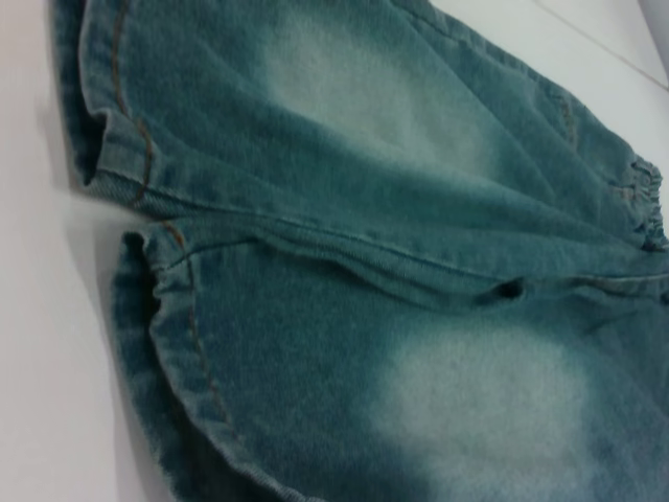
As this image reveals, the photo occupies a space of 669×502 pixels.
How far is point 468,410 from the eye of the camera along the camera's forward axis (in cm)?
29.2

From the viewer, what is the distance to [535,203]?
0.373m

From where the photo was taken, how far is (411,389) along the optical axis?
27.0cm

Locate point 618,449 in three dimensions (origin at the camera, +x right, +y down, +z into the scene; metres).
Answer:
(0.163, 0.109, 0.360)

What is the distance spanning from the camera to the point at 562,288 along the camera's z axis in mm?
372

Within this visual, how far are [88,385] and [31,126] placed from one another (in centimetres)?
8.2

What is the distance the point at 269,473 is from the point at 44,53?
0.154 m

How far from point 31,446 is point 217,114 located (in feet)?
0.449

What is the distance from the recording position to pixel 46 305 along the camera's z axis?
180 millimetres

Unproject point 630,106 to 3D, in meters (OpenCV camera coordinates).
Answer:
(0.317, -0.156, 0.674)

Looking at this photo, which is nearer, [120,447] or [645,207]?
[120,447]

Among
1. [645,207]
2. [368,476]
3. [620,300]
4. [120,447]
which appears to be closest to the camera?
[120,447]

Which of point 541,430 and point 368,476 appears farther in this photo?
point 541,430

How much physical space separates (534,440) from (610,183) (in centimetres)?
25.5

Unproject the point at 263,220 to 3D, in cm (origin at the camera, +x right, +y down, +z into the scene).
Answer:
(-2.3, -1.3, 22.8)

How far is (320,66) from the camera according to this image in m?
0.307

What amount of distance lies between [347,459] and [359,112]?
0.549 ft

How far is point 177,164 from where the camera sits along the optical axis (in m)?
0.217

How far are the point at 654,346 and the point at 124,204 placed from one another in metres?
0.382

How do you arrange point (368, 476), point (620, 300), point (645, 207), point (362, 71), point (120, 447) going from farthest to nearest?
point (645, 207) → point (620, 300) → point (362, 71) → point (368, 476) → point (120, 447)

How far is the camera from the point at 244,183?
0.236m

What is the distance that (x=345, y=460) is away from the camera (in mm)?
229

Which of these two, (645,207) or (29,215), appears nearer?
(29,215)
